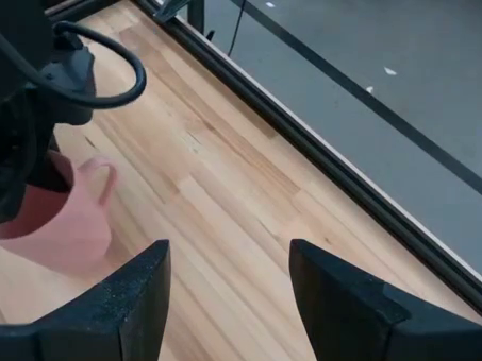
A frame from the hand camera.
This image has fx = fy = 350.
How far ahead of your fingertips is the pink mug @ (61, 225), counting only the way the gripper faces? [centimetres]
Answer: About 14.8 cm
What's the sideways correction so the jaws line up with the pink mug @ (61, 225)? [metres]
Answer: 0.121 m left
